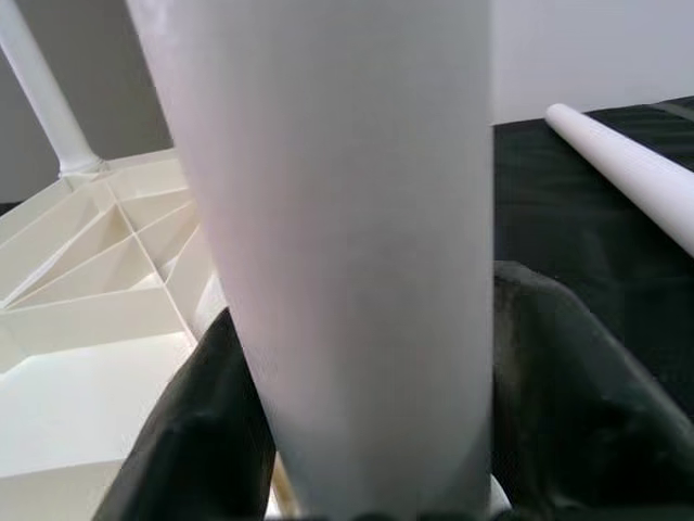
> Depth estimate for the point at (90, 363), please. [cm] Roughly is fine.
24 cm from the camera.
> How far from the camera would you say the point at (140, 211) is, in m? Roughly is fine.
It's about 0.41 m away.
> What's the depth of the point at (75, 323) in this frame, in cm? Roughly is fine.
I'd estimate 26 cm.
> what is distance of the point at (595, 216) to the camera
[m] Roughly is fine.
It's about 0.33 m away.
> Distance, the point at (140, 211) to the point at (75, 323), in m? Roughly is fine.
Looks like 0.18 m.
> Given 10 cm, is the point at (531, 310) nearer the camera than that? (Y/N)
Y
